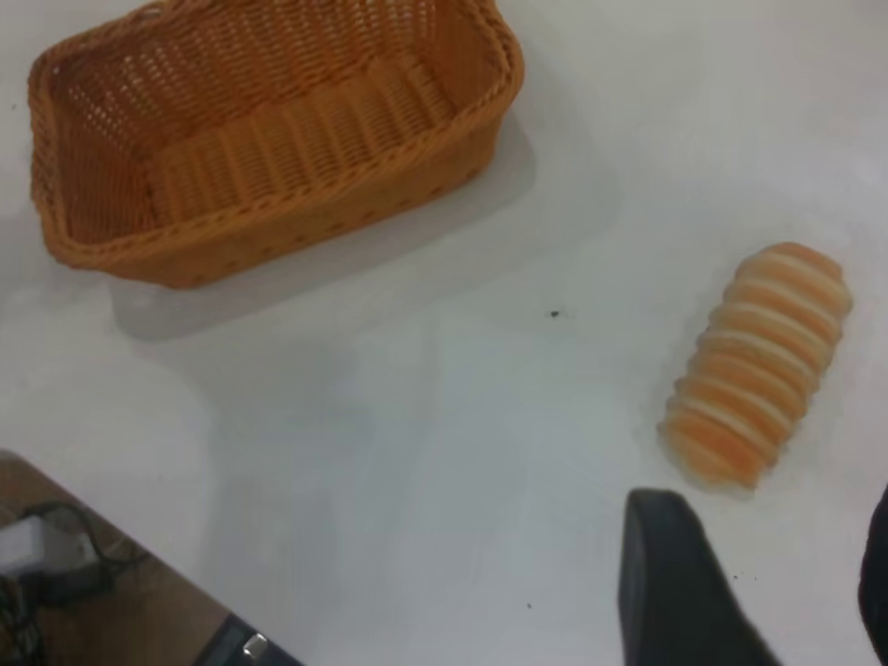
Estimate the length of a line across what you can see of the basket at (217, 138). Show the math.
Actual size ≈ 27.6 cm
Edge pixels: (35, 143), (494, 143)
Apparent size = 494 - 35 = 459 px
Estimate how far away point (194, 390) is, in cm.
52.4
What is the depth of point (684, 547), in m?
0.105
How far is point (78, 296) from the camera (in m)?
0.575
